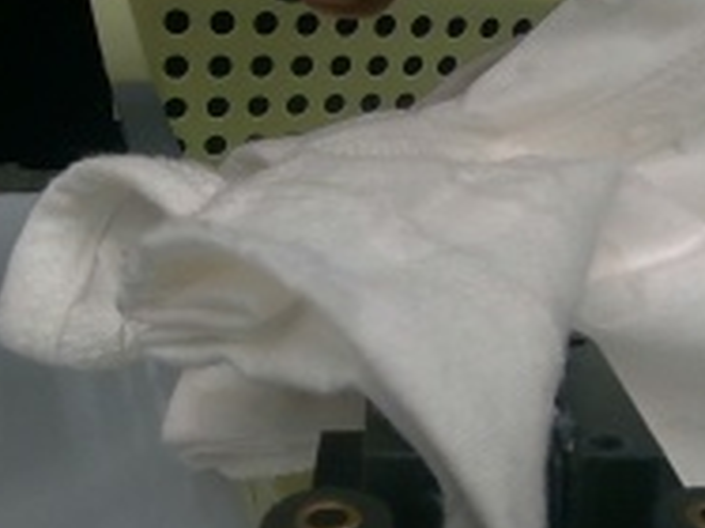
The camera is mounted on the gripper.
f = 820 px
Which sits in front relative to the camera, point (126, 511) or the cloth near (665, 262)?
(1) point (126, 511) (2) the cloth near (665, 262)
2
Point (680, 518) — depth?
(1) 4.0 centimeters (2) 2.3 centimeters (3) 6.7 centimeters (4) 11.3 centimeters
3
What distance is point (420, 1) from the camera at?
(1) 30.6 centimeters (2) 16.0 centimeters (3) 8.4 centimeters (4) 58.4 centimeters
1
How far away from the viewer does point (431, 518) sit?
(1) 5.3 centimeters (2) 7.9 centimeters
2
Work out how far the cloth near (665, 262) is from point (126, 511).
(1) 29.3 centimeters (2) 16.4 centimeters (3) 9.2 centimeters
2
